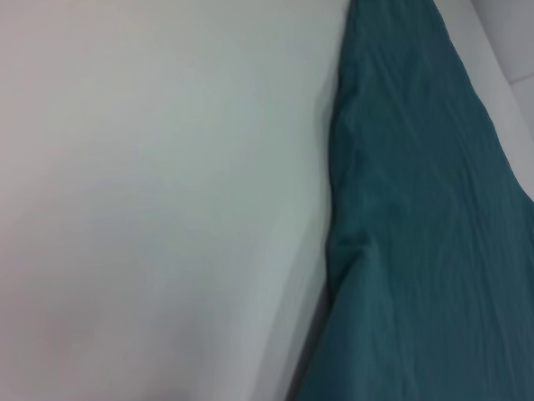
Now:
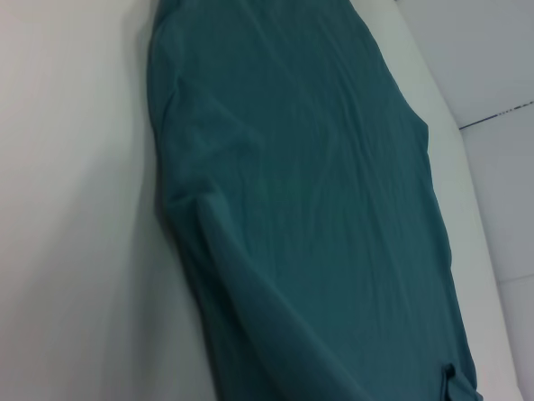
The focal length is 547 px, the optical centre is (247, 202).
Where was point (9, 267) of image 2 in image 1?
[257, 275]
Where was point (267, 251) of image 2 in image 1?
[404, 298]
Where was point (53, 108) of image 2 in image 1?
[279, 166]
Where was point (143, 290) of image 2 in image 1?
[325, 310]
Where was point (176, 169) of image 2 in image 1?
[348, 220]
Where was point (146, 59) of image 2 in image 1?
[329, 132]
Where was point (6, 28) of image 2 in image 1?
[257, 108]
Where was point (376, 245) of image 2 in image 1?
[487, 311]
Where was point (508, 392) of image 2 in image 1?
out of view
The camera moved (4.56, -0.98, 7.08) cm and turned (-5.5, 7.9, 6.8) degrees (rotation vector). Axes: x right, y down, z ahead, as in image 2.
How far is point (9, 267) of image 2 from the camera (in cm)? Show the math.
In image 1: (257, 275)
Lens distortion: small
Corrected for the turn = (257, 275) rotated by (5.5, -7.9, -6.8) degrees = (187, 225)
Parallax in x = 187 - 9 = 178 px
Pixels from centre = 187 - 247 = -60 px
Depth = (focal length * move right - pixels from centre * move ahead) / parallax = (547 * 4.56 - (-60) * 7.08) / 178 = (2494.32 - (-424.8)) / 178 = 2919.12 / 178 = 16.4 cm
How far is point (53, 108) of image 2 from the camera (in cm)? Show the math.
In image 1: (279, 166)
Lens distortion: small
Corrected for the turn = (279, 166) rotated by (5.5, -7.9, -6.8) degrees = (196, 114)
Parallax in x = 196 - 53 = 143 px
Pixels from centre = 196 - 247 = -51 px
Depth = (focal length * move right - pixels from centre * move ahead) / parallax = (547 * 4.56 - (-51) * 7.08) / 143 = (2494.32 - (-361.08)) / 143 = 2855.4 / 143 = 20.0 cm
